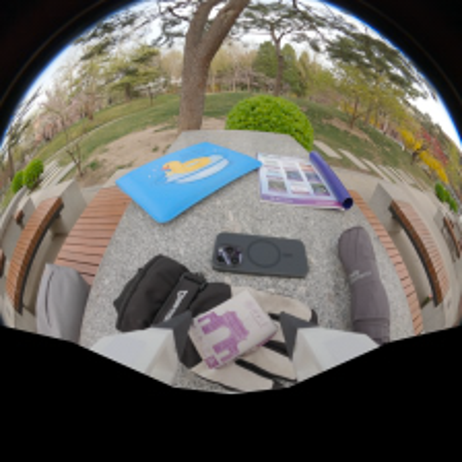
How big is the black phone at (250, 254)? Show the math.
Physical span ≈ 14.1 cm
Edges: (215, 251), (306, 259)
Apparent span = sqrt((306 - 215)^2 + (259 - 251)^2) = 91 px
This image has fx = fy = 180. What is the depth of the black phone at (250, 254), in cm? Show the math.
Depth = focal length * physical span / apparent span = 180 * 14.1 / 91 = 27.9 cm
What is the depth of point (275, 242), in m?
0.285
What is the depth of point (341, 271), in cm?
25.7
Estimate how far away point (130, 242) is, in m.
0.285
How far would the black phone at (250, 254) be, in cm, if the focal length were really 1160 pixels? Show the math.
Depth = focal length * physical span / apparent span = 1160 * 14.1 / 91 = 179.7 cm
